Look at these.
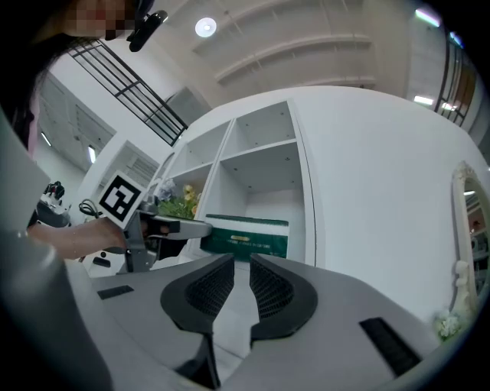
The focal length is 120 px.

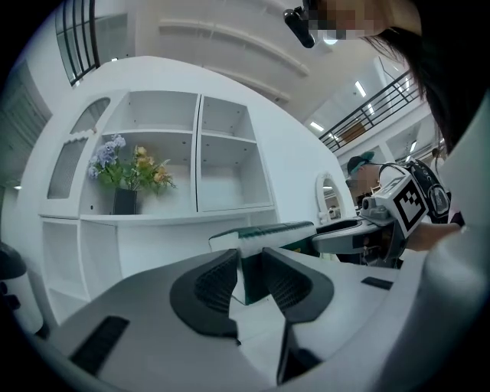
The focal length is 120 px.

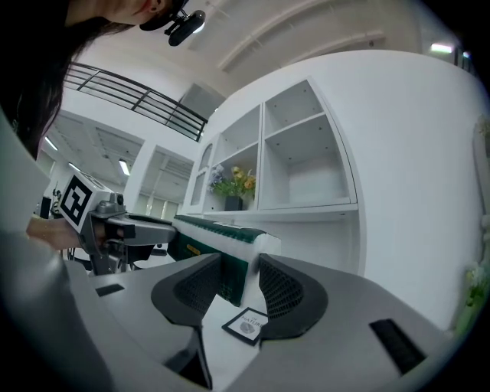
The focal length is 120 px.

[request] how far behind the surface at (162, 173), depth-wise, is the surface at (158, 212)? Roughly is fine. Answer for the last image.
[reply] approx. 2.57 metres
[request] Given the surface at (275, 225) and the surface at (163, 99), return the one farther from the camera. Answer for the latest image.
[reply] the surface at (163, 99)
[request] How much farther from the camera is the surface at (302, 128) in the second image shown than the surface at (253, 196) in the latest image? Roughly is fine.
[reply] 0.76 metres
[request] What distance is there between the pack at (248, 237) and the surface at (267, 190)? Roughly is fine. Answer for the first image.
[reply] approx. 0.35 metres
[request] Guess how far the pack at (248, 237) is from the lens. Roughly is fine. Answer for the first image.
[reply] approx. 0.19 metres
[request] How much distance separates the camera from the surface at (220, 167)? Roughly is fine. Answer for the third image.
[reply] approx. 0.65 metres
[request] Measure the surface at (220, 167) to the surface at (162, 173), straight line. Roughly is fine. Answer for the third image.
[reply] approx. 3.10 metres
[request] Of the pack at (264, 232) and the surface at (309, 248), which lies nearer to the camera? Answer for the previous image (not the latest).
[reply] the pack at (264, 232)
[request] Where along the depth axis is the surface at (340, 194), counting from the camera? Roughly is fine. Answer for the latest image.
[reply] approx. 0.40 metres
